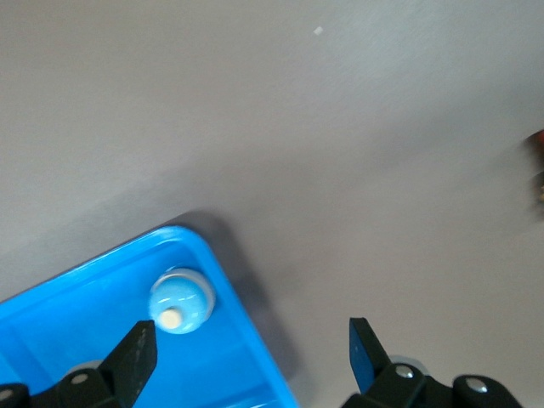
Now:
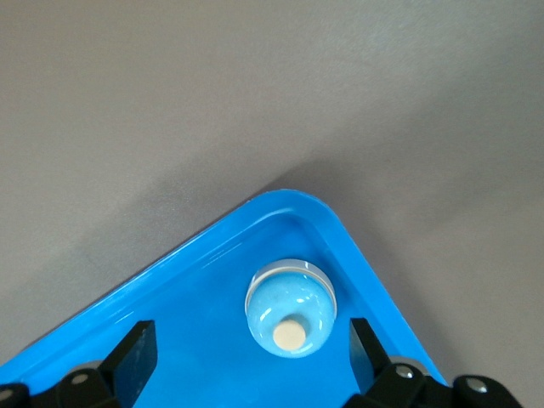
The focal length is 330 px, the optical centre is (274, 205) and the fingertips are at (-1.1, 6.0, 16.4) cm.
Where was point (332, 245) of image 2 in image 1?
[206, 265]
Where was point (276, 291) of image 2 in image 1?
[168, 289]
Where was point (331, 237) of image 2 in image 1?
[205, 260]
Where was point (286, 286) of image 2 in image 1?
[175, 287]
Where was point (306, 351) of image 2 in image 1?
[185, 330]
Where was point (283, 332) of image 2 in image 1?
[166, 316]
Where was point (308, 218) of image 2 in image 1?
[190, 245]
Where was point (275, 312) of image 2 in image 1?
[164, 303]
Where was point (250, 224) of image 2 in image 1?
[153, 245]
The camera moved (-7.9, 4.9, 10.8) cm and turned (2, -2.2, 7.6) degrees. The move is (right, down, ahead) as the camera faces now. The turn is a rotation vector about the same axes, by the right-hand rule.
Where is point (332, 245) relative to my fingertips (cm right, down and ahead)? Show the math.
Match in image 1: (206, 265)
Lens distortion: small
With the camera's turn undone = (206, 265) rotated by (-2, 2.2, -7.6) degrees = (228, 284)
Parallax in x = 228 - 332 = -104 px
Pixels from centre = 228 - 274 = -46 px
Depth = (focal length * move right - pixels from centre * move ahead) / parallax = (330 * (-7.9) - (-46) * 10.8) / (-104) = (-2607 - (-496.8)) / (-104) = -2110.2 / (-104) = 20.3 cm
Right of the camera = (x - centre x) * depth / focal length = (332 - 274) * 20.3 / 330 = 3.6 cm
Down from the camera = (y - centre y) * depth / focal length = (245 - 205) * 20.3 / 330 = 2.5 cm
From the fingertips = (right, down, depth) - fingertips = (3.6, 2.5, 20.3) - (-1.1, 6.0, 16.4) = (4.7, -3.5, 3.9) cm
Would closing now pinch that exact spot? no
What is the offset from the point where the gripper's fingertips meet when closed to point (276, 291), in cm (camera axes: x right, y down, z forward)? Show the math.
Match in image 1: (168, 289)
Lens distortion: small
With the camera's turn undone = (168, 289) rotated by (-2, 2.2, -7.6) degrees = (194, 313)
Parallax in x = 194 - 276 = -82 px
Pixels from centre = 194 - 274 = -80 px
Depth = (focal length * move right - pixels from centre * move ahead) / parallax = (330 * (-7.9) - (-80) * 10.8) / (-82) = (-2607 - (-864)) / (-82) = -1743 / (-82) = 21.3 cm
Right of the camera = (x - centre x) * depth / focal length = (276 - 274) * 21.3 / 330 = 0.1 cm
Down from the camera = (y - centre y) * depth / focal length = (291 - 205) * 21.3 / 330 = 5.6 cm
From the fingertips = (right, down, depth) - fingertips = (0.1, 5.6, 21.3) - (-1.1, 6.0, 16.4) = (1.2, -0.4, 4.9) cm
Would closing now pinch that exact spot? no
